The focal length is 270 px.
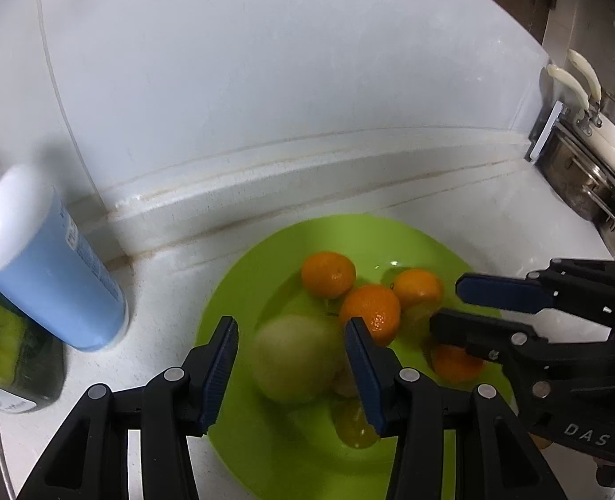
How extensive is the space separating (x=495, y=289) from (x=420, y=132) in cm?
20.9

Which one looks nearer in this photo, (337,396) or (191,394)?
(191,394)

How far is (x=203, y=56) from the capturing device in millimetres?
126

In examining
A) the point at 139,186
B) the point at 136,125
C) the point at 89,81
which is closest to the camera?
the point at 89,81

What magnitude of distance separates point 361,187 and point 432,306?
14.8 centimetres

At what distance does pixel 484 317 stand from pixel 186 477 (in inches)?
4.83

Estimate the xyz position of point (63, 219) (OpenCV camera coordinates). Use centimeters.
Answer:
(-11.5, -1.5, 9.0)

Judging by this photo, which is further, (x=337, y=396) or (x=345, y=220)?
(x=345, y=220)

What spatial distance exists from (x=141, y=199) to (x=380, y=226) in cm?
18.8

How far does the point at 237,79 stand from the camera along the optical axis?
0.149 metres

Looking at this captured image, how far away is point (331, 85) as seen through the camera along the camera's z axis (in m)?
0.183

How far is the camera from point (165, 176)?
0.176 metres

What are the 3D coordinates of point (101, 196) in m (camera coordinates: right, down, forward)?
(-0.151, -0.040, 0.157)

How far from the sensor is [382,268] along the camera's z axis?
0.672 ft

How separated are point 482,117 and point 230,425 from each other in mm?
440

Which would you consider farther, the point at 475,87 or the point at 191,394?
the point at 475,87

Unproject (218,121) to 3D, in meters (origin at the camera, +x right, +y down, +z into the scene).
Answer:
(-0.060, -0.089, 0.167)

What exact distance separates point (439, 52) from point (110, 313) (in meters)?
0.345

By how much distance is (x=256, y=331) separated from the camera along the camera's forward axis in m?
0.160

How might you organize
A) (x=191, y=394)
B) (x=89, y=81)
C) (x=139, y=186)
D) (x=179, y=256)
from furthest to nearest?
(x=179, y=256)
(x=139, y=186)
(x=89, y=81)
(x=191, y=394)

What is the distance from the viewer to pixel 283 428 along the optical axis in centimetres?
12.8

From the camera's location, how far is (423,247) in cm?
20.9

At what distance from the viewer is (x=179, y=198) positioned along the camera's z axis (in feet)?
0.602
